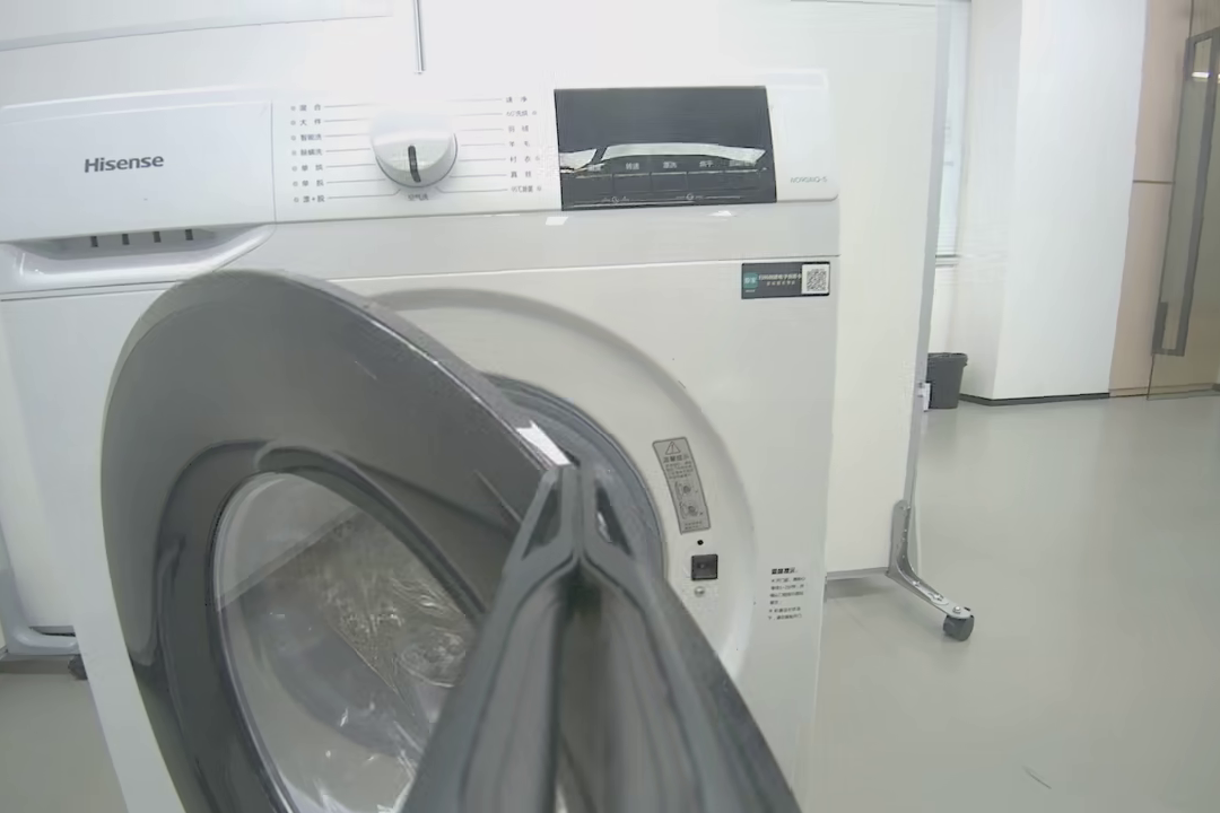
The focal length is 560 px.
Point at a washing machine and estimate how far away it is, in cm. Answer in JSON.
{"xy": [571, 233], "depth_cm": 36.7}
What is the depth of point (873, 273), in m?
1.070
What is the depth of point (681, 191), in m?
0.370
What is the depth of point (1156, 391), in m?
2.733
